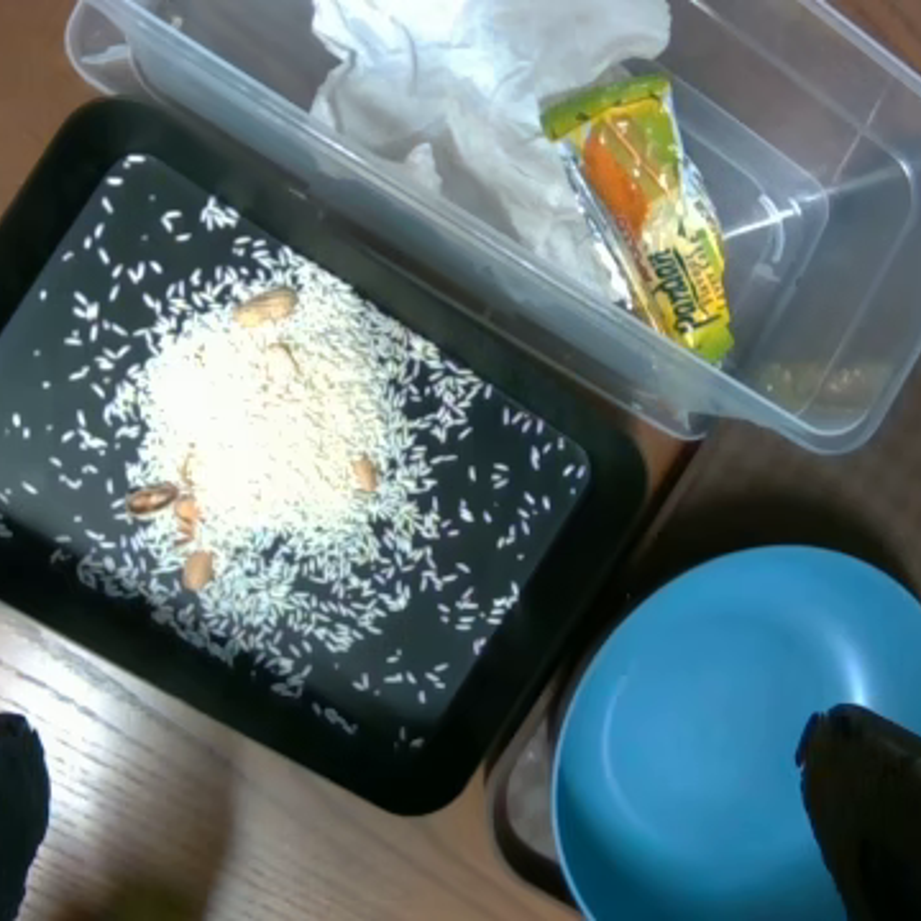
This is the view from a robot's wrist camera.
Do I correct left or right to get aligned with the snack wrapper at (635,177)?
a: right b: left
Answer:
a
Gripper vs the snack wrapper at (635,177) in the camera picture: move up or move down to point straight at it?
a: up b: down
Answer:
a
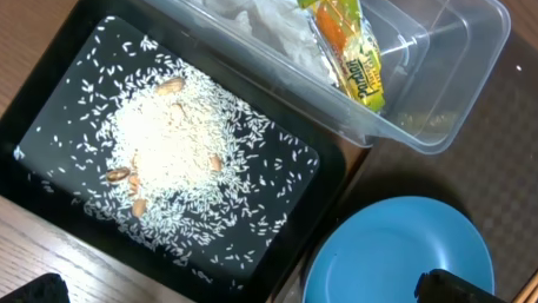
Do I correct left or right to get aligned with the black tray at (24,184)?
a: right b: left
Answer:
b
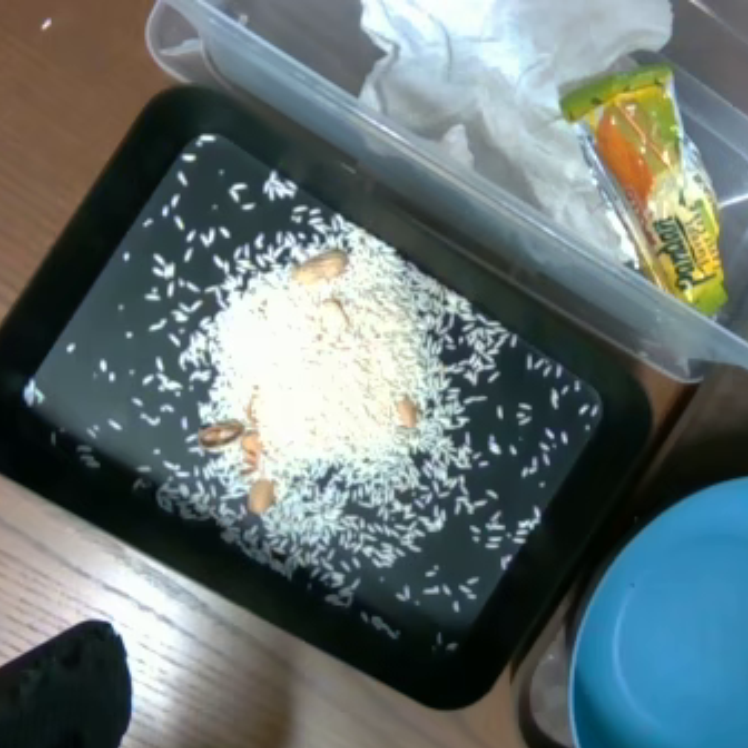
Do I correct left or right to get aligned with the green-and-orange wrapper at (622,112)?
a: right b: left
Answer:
a
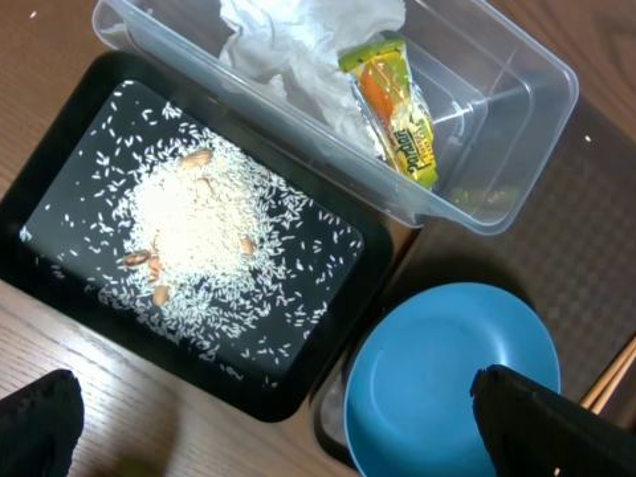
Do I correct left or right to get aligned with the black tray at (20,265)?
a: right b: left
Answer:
b
